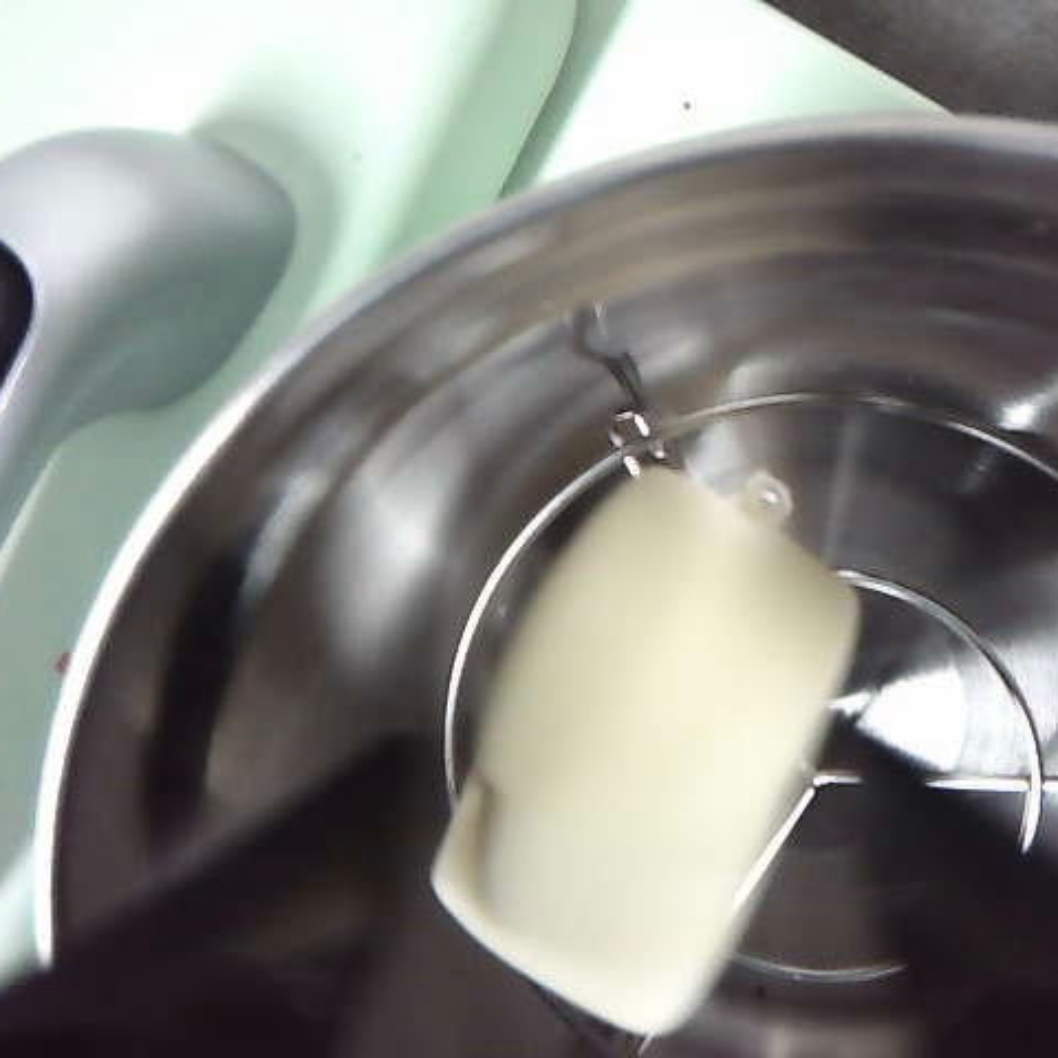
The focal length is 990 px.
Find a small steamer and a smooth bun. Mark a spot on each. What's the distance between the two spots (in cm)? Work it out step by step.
Small steamer: pixel (865, 402), depth ~ 12.5 cm
Smooth bun: pixel (642, 752), depth ~ 10.4 cm
Offset in the image plane ~ 4.9 cm
Depth offset = 12.5 - 10.4 = 2.1 cm
Total distance = sqrt(offset in the image plane**2 + depth offset**2) = sqrt(4.9**2 + 2.1**2) = 5.3 cm
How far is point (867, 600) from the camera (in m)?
0.136
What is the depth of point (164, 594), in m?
0.090
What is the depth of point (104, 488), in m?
0.144
